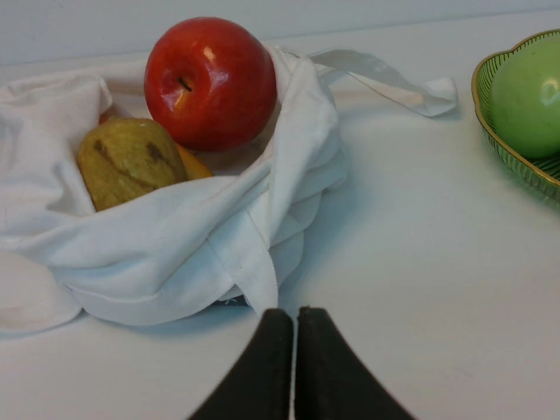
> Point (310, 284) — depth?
0.30 meters
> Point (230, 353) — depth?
0.27 meters
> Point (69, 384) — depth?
0.26 meters
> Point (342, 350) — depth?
0.09 meters
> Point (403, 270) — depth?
0.30 meters
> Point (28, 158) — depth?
0.24 meters
